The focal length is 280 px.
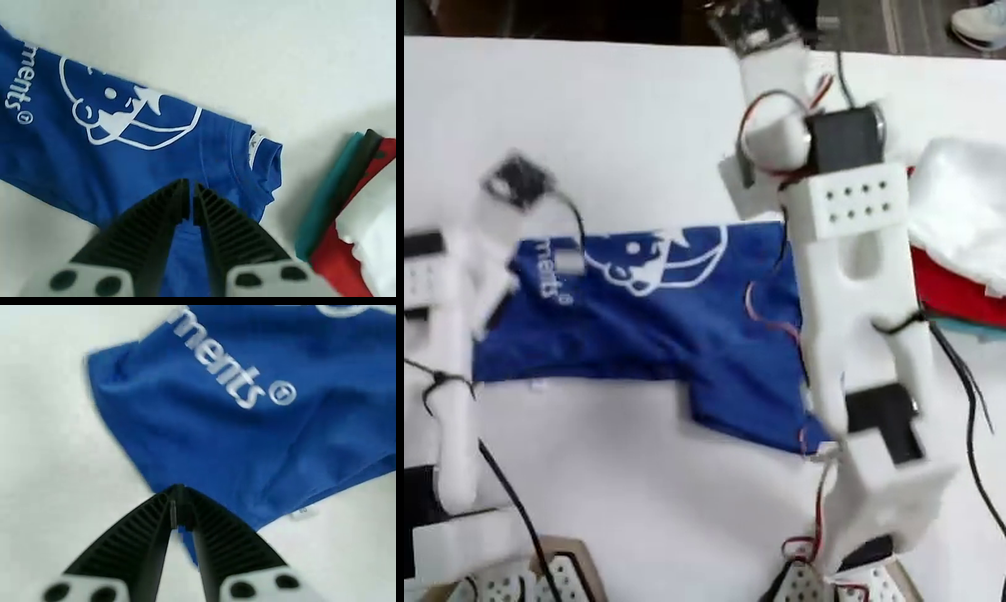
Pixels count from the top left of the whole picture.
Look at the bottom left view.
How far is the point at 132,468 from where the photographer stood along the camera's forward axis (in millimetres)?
192

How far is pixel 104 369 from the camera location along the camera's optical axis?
179 millimetres

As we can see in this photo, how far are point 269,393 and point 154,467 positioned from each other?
3.24 inches

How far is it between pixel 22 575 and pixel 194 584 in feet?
0.478

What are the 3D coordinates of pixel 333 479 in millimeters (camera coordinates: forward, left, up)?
(160, -77, -15)

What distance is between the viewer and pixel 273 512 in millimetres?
170

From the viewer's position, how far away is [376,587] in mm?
174

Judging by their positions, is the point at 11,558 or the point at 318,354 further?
the point at 11,558

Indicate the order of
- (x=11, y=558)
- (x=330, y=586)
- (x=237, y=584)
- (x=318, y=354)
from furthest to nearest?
(x=11, y=558) → (x=330, y=586) → (x=318, y=354) → (x=237, y=584)

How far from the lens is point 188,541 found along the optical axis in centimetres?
19.3

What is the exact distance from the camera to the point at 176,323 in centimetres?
16.7

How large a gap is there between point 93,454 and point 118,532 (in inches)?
4.42

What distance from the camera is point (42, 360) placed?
190 mm

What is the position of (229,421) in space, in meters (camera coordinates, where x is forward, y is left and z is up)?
(0.165, -0.018, 0.019)

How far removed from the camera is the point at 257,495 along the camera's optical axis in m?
0.167

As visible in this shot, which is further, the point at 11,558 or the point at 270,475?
the point at 11,558

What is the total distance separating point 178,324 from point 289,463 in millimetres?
105

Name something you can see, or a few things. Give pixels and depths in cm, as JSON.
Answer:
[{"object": "blue shirt", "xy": [247, 429], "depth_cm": 16.5}]
